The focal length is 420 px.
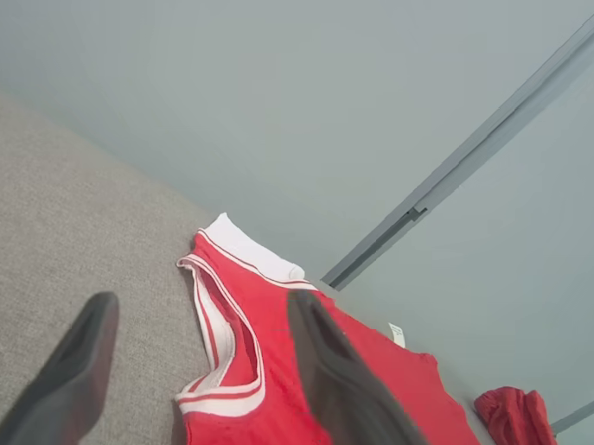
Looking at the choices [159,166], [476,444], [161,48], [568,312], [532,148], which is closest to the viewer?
[476,444]

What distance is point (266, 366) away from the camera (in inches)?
12.44

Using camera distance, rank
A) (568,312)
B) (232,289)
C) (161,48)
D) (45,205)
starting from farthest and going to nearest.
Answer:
(568,312) > (161,48) > (232,289) > (45,205)

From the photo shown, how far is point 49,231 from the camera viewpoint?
0.872 feet

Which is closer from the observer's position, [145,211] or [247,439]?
[247,439]

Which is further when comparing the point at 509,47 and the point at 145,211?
the point at 509,47

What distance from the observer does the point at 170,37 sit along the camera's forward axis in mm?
676

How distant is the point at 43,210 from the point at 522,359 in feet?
4.202

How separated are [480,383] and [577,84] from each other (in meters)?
0.777

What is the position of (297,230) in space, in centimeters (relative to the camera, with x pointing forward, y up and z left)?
(90.3, -1.7, 0.3)

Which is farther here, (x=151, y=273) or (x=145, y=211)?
(x=145, y=211)

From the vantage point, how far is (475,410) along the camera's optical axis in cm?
60.8

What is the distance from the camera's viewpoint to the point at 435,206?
0.949 metres

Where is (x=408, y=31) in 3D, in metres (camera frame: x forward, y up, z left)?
(0.760, 0.303, -0.171)

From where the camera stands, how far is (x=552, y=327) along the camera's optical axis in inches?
46.31

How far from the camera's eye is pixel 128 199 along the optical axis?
0.376m

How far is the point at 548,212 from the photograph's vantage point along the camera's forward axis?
0.998 m

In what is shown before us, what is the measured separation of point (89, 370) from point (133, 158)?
74.2 cm

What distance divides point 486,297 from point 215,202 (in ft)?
2.261

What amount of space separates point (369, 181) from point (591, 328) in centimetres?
76.5

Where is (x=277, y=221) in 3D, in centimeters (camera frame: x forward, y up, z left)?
(88.3, 0.1, 4.1)

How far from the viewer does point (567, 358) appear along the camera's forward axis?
1.243 meters

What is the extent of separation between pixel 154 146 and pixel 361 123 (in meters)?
0.373
